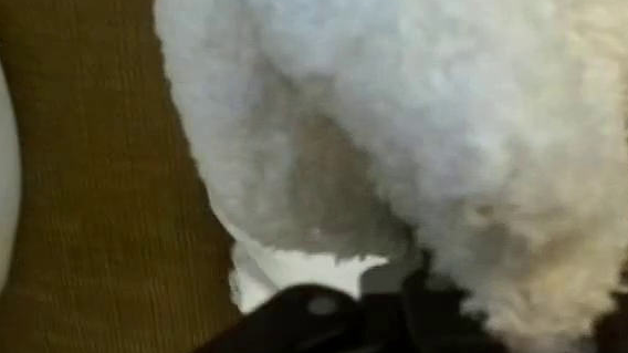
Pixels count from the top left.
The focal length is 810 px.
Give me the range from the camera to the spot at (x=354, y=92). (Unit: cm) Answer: around 11.7 cm
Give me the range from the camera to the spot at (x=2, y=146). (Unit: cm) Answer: around 41.5 cm
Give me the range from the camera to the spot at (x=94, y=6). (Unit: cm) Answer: around 39.7 cm
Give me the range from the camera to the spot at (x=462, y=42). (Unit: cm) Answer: around 11.1 cm
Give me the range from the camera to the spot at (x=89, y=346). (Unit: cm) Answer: around 48.7 cm
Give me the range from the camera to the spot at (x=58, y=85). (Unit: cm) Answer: around 41.7 cm
